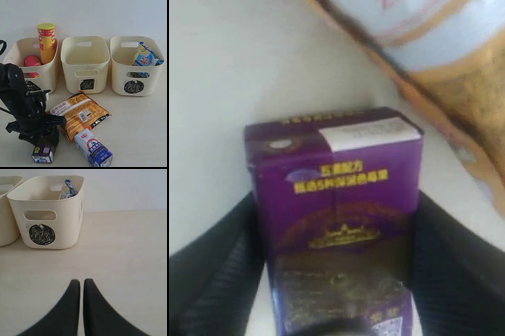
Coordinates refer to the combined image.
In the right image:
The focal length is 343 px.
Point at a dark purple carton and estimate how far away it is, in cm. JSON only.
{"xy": [335, 203], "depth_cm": 9.7}
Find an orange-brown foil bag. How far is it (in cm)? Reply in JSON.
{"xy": [488, 91], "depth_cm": 8.2}
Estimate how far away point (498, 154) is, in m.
0.100
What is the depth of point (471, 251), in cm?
8.7
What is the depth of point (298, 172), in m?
0.090
